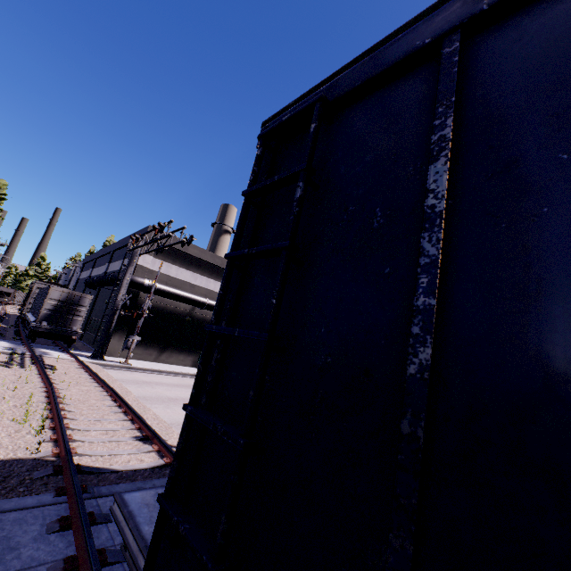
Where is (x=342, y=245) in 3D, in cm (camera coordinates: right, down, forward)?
(31, -21, 154)

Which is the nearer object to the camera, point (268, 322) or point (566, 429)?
point (566, 429)

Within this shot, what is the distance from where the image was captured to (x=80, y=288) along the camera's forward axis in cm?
4053

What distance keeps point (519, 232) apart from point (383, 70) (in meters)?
1.28

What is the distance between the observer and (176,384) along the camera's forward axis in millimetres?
17812

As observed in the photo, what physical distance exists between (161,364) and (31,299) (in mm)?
17436

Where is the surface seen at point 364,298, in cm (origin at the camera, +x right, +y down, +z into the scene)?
(37, 6, 134)

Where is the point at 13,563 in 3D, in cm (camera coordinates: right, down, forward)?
(-315, 323, 331)

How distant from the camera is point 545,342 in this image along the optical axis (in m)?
0.86

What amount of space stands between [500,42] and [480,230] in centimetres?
91

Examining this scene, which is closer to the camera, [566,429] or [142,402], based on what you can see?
[566,429]

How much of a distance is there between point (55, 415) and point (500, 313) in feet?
35.0

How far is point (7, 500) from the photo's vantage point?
167 inches

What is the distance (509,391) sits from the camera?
88cm

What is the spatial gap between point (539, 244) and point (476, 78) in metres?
0.87

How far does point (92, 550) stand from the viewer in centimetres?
344

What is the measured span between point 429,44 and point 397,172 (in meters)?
0.70

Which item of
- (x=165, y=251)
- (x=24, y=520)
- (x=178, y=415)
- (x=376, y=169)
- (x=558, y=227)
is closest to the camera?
(x=558, y=227)

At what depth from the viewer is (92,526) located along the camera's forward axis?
414cm

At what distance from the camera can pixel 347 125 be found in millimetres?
1832

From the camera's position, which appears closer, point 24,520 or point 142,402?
point 24,520

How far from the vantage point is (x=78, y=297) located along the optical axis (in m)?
20.5

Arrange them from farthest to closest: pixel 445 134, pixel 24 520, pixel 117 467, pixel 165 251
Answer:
pixel 165 251
pixel 117 467
pixel 24 520
pixel 445 134
